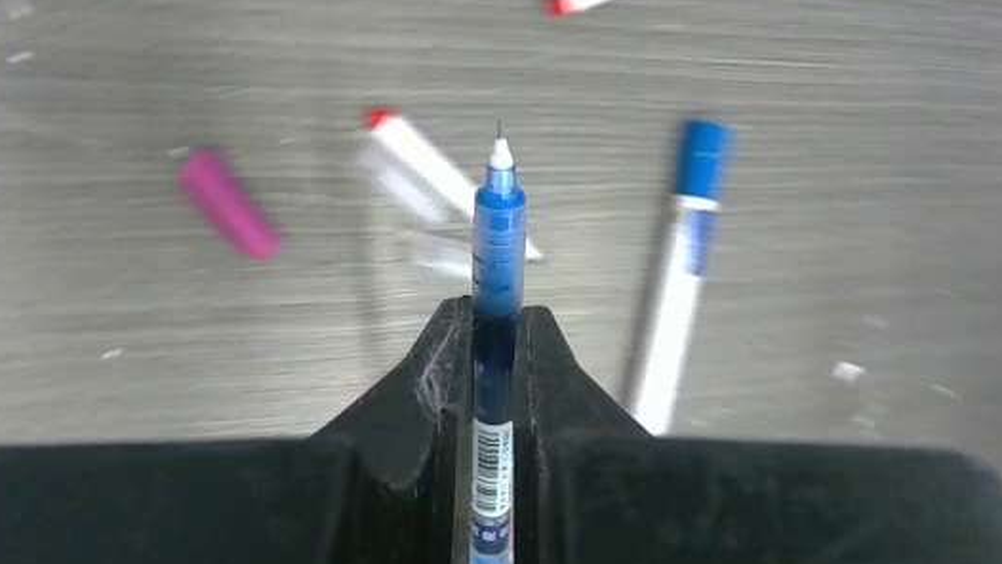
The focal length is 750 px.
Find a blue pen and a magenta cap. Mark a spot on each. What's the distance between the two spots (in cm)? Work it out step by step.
Blue pen: pixel (500, 221), depth: about 11.2 cm
Magenta cap: pixel (208, 183), depth: about 25.0 cm
Difference across the image: about 9.8 cm
Depth difference = 25.0 - 11.2 = 13.8 cm
Total distance = sqrt(difference across the image^2 + depth difference^2) = sqrt(9.8^2 + 13.8^2) = 16.9 cm
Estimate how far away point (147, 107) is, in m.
0.25
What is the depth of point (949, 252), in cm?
36.6
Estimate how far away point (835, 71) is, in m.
0.34
